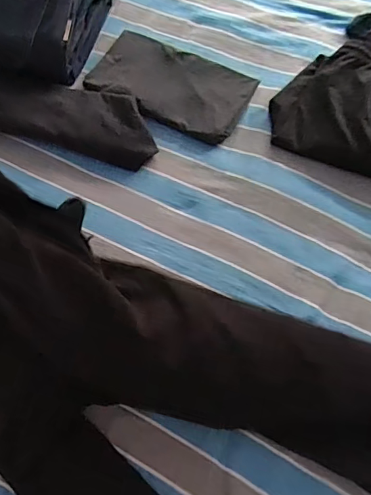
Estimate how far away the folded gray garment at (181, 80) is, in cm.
90.9
